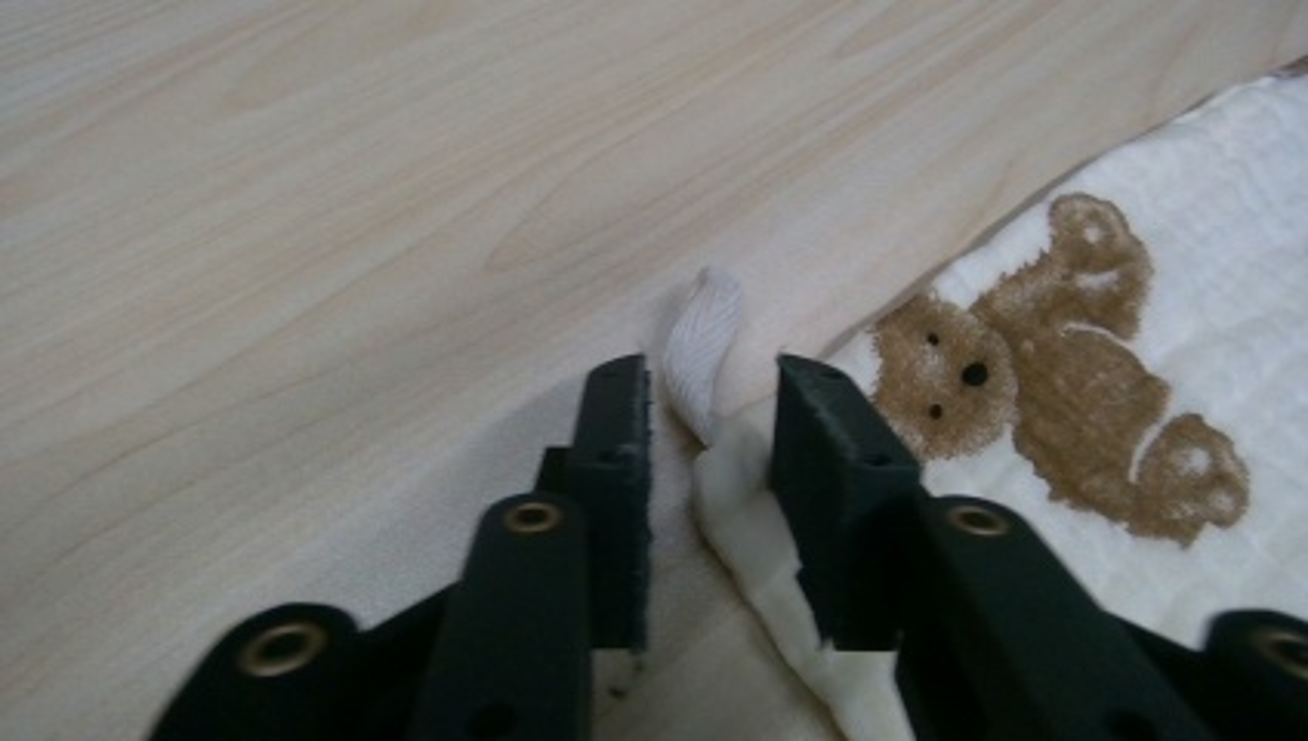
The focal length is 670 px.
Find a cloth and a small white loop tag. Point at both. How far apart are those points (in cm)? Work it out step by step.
Cloth: pixel (1232, 233), depth: about 14.4 cm
Small white loop tag: pixel (701, 350), depth: about 12.1 cm
Gap across the image: about 11.9 cm
Depth gap = 14.4 - 12.1 = 2.3 cm
Total distance = sqrt(gap across the image^2 + depth gap^2) = sqrt(11.9^2 + 2.3^2) = 12.1 cm
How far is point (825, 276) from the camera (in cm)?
13.2
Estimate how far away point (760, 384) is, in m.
0.121
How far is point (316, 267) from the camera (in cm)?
12.6
